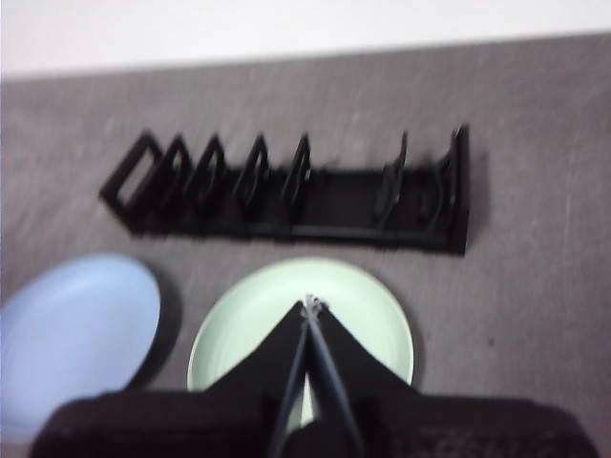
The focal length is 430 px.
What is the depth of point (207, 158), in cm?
52.8
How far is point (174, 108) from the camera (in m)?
0.731
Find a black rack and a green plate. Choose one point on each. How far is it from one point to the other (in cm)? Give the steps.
Black rack: at (395, 205), depth: about 46.8 cm
Green plate: at (249, 310), depth: about 44.8 cm
Offset across the image: about 19.1 cm
Depth offset = 46.8 - 44.8 = 2.0 cm
Straight-line distance = sqrt(offset across the image^2 + depth offset^2) = sqrt(19.1^2 + 2.0^2) = 19.2 cm
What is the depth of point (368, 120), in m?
0.615
